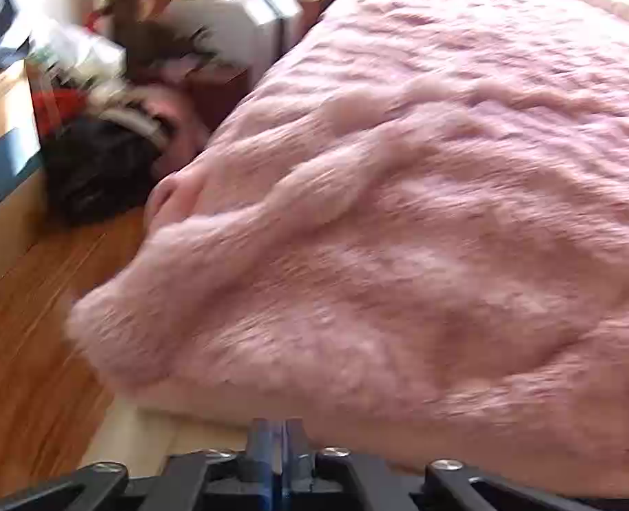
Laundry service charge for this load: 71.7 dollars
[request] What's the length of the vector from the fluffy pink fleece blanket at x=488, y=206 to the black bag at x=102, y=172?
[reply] 98.7 centimetres
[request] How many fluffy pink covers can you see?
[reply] Just one
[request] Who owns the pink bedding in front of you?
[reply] I can't tell who owns it from what I see.
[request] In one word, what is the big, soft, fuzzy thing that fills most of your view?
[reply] Blanket
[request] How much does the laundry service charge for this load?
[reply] 71.7 dollars
